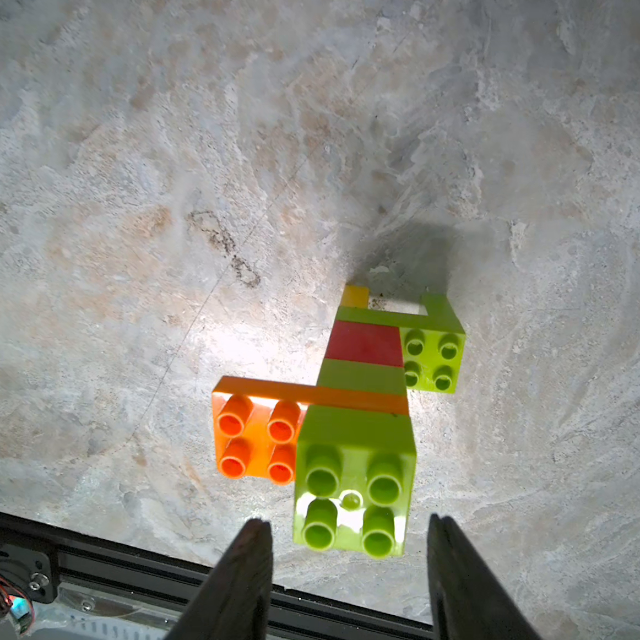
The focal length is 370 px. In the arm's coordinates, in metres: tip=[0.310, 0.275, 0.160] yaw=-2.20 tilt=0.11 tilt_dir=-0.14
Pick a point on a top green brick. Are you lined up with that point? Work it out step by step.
Top green brick: at (352, 492)
Spot straight below the gripper: (346, 500)
Gap right in the image ≈ 0.001 m
Gap up in the image ≈ 0.002 m
Image right, in the arm's axes = (cos(yaw), sin(yaw)) = (cos(-2.20), sin(-2.20)) = (-0.589, -0.808)
Image up, in the arm's axes = (-sin(yaw), cos(yaw)) = (0.808, -0.589)
Move = gap right × image right + gap up × image up = 0.001 × (-0.589, -0.808) + 0.002 × (0.808, -0.589) = (0.001, -0.002) m
New position = tip + move = (0.310, 0.275) + (0.001, -0.002) = (0.311, 0.273) m
Distance to move = √(0.001² + (-0.002)²) = 0.002 m
Lined up (within 0.02 m)? 0.002 < 0.02, so yes
